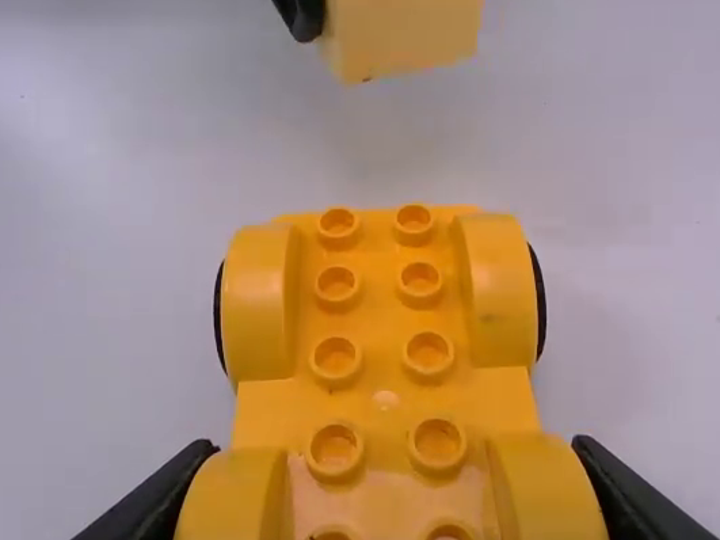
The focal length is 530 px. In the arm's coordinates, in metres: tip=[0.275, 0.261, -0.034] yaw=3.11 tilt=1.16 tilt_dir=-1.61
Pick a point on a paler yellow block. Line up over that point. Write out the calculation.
Paler yellow block: at (404, 0)
Spot straight below the gripper: (396, 470)
Error right in the image ≈ 0.003 m
Error up in the image ≈ 0.075 m
Image right, in the arm's axes = (cos(yaw), sin(yaw)) = (cos(3.11), sin(3.11)) = (-1.000, 0.032)
Image up, in the arm's axes = (-sin(yaw), cos(yaw)) = (-0.032, -1.000)
Move = error right * image right + error up * image up = 0.003 * (-1.000, 0.032) + 0.075 * (-0.032, -1.000) = (-0.005, -0.075) m
Target = tip + move = (0.275, 0.261) + (-0.005, -0.075) = (0.270, 0.186) m
Length of the move = sqrt((-0.005)^2 + (-0.075)^2) = 0.075 m
Lined up before the move (within 0.02 m)? 0.075 >= 0.02, so no
